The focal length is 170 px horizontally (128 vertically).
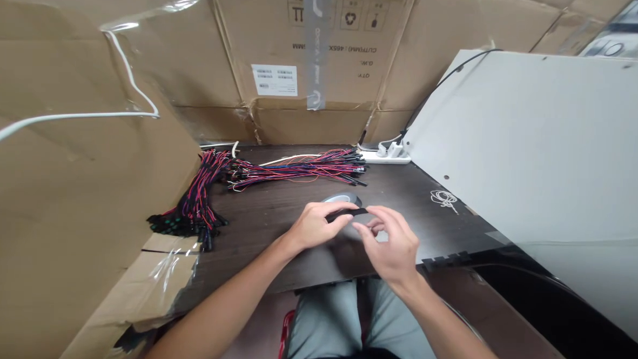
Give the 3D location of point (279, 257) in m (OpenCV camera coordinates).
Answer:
(-0.056, 0.146, 0.247)

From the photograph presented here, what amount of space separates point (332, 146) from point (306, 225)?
455mm

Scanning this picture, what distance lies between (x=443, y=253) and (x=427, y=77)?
54.9 centimetres

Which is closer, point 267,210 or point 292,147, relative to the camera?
point 267,210

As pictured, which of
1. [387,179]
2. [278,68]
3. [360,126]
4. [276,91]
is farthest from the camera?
[360,126]

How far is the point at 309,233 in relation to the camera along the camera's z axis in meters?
0.255

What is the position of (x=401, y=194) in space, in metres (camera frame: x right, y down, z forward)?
(0.215, 0.052, 0.447)

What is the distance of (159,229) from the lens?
1.019 ft

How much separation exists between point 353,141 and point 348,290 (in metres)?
0.572

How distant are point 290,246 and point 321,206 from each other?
0.086 meters

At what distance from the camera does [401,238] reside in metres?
0.225

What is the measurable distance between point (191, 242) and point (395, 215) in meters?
0.368

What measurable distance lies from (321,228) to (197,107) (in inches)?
20.74

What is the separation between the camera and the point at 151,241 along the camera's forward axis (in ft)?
1.006

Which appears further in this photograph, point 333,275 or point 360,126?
point 360,126

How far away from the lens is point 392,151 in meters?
0.515

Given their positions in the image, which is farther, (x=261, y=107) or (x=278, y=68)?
(x=261, y=107)

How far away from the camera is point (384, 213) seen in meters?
0.256

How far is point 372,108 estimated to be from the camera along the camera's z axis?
47.4 cm

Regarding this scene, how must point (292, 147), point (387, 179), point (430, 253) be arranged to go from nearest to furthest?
point (430, 253), point (387, 179), point (292, 147)

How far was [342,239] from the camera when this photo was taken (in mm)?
337

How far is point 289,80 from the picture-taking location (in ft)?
1.298

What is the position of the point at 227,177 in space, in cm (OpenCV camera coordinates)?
(-23.2, -0.6, 43.2)
